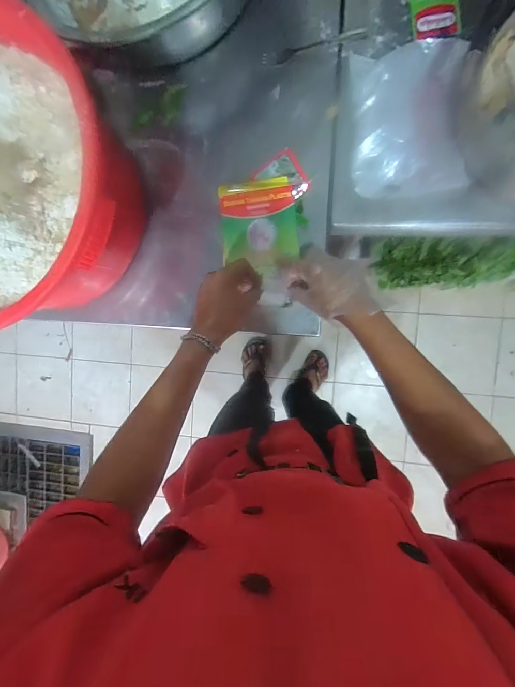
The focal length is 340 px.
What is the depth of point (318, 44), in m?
0.54
